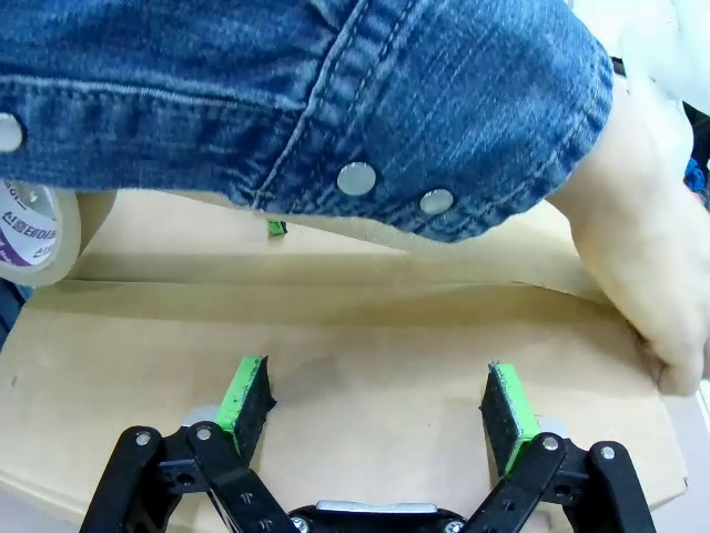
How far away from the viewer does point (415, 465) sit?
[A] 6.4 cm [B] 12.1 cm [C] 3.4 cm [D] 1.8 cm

B

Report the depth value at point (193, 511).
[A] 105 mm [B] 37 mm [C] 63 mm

A

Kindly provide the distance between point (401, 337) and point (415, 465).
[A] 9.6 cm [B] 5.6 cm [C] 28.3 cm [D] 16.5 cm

B

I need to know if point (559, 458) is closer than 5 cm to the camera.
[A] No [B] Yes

A

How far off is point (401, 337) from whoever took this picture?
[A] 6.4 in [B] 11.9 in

A

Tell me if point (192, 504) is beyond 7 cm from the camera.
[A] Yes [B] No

A

